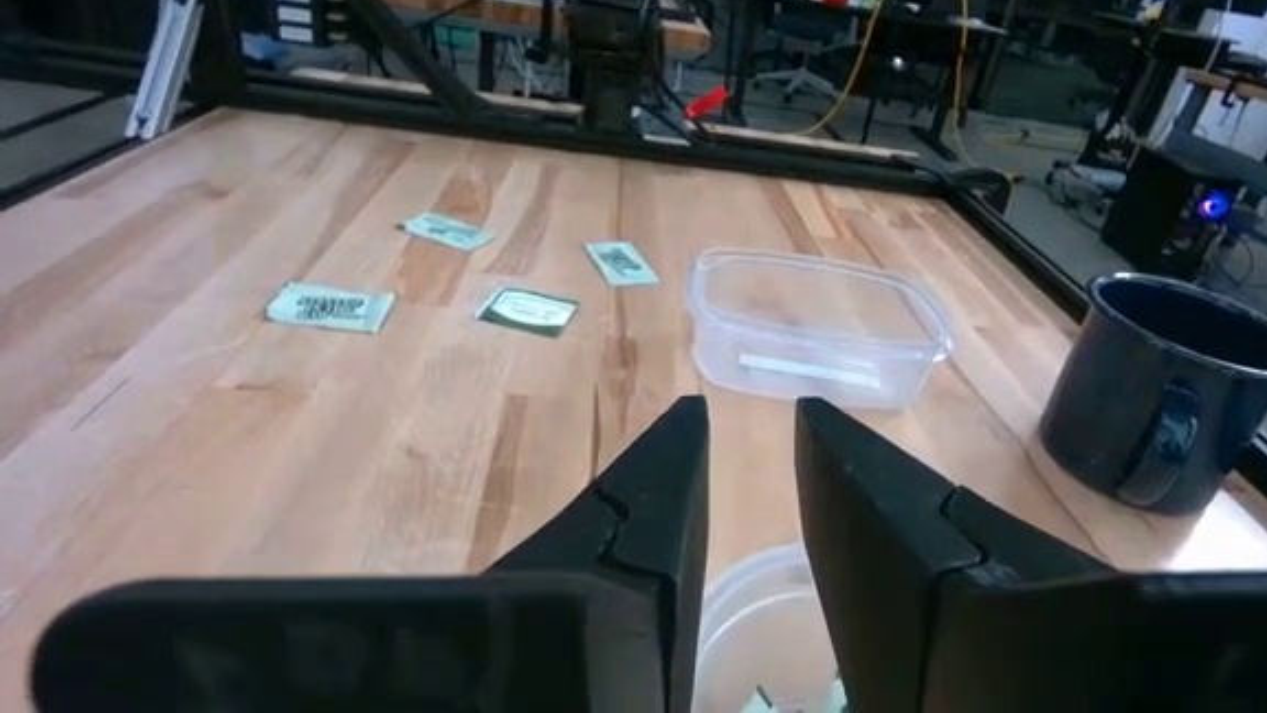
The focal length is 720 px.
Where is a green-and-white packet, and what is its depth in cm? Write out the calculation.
Location: (315, 306)
Edges: (274, 301), (388, 314)
Span in pixels = sqrt((388 - 274)^2 + (314 - 301)^2) = 115 px
Real span: about 6.2 cm
Depth = focal length * real span / span in pixels = 720 * 6.2 / 115 = 38.8 cm
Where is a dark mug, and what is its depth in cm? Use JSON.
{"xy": [1180, 368], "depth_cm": 31.6}
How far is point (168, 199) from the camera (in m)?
0.484
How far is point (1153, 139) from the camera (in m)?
3.538
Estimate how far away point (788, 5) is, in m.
3.667
